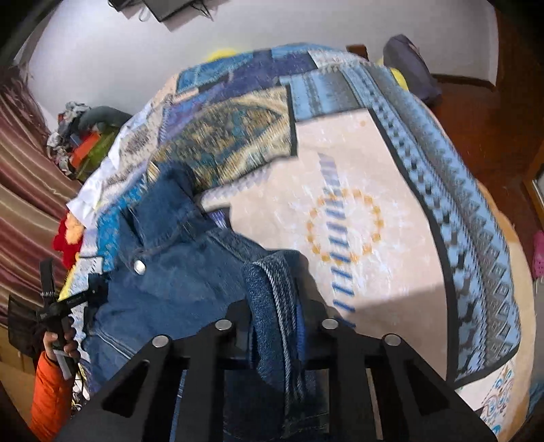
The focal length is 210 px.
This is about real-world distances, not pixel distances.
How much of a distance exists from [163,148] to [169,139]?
0.021 meters

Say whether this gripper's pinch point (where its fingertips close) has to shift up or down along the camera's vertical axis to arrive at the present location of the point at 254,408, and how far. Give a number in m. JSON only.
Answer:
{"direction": "down", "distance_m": 0.048}

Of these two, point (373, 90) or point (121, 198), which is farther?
point (121, 198)

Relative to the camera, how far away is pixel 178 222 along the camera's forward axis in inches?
7.77

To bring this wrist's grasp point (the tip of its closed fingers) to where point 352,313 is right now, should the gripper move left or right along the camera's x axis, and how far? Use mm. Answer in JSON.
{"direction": "right", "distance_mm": 46}

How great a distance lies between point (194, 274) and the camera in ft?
0.572

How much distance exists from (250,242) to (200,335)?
0.092 meters

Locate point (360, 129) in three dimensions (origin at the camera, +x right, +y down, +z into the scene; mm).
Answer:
(92, -108, 192)

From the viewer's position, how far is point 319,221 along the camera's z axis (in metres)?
0.148

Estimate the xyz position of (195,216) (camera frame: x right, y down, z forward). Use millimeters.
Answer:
(-76, -13, 190)

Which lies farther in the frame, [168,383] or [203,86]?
[203,86]

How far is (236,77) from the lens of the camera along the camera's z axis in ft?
1.262

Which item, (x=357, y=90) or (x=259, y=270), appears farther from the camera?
(x=357, y=90)

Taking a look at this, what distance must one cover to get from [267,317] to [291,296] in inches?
0.65

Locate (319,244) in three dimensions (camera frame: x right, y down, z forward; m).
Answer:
(0.031, 0.010, 0.140)

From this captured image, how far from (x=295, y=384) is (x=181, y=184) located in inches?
8.06

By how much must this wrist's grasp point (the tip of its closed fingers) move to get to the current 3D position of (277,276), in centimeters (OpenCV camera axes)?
(0.0, -1.3, -2.8)

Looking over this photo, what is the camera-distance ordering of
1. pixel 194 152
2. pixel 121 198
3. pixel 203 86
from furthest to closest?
pixel 203 86 > pixel 121 198 > pixel 194 152

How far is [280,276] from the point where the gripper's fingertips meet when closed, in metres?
0.030

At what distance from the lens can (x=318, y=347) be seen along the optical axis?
69mm

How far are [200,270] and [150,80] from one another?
1633mm

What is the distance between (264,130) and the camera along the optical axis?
0.236 meters

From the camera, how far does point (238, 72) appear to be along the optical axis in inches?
15.81

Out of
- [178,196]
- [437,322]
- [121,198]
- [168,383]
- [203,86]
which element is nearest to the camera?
[168,383]

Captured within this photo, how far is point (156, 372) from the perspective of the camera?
0.157 ft

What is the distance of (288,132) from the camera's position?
225mm

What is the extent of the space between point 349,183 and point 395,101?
0.164 metres
